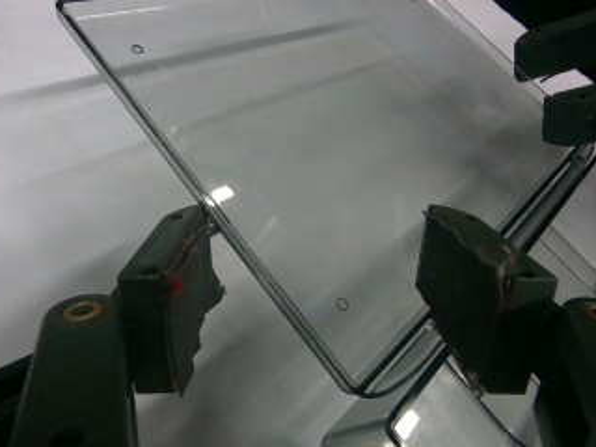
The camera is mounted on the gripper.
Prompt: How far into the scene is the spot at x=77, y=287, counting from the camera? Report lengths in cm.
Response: Around 11.3 cm.

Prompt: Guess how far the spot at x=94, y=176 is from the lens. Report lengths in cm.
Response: 13.2 cm, roughly.

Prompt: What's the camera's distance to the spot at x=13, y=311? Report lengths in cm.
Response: The camera is 10.3 cm from the spot at x=13, y=311.

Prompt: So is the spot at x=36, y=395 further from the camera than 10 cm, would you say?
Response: No.

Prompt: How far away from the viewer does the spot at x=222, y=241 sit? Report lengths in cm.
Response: Around 13.0 cm.

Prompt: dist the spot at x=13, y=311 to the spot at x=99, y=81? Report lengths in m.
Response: 0.095 m or so.

